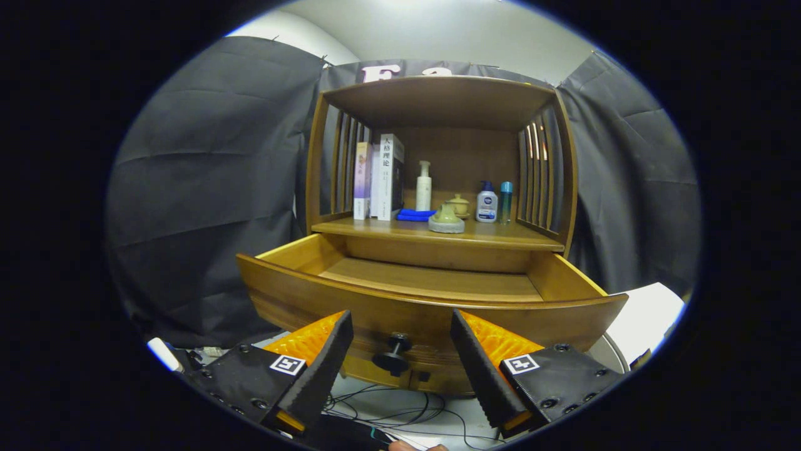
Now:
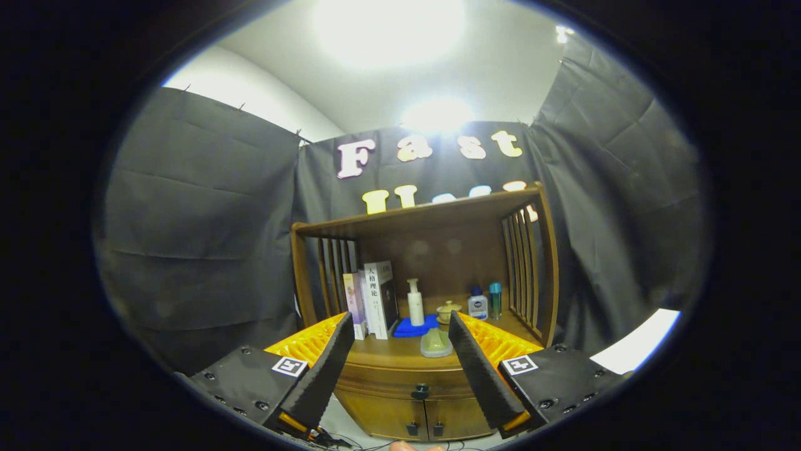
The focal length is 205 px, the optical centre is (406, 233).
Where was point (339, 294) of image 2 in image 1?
[348, 172]
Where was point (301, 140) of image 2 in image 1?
[326, 63]
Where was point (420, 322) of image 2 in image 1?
[427, 208]
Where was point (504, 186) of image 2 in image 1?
hidden
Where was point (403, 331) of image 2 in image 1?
[408, 214]
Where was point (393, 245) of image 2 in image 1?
[409, 133]
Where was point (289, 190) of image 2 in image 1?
[307, 98]
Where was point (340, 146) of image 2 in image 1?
[365, 68]
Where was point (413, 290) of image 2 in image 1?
[423, 174]
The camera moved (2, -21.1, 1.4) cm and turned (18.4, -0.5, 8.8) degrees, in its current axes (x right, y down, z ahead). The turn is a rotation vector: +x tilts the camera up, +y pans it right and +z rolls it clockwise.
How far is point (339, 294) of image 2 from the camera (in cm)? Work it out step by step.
Same point in image 1: (348, 172)
Lens distortion: too large to triangulate
Depth ~ 56.7 cm
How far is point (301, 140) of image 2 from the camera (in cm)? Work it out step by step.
Same point in image 1: (326, 63)
Lens distortion: too large to triangulate
Depth ~ 148.9 cm
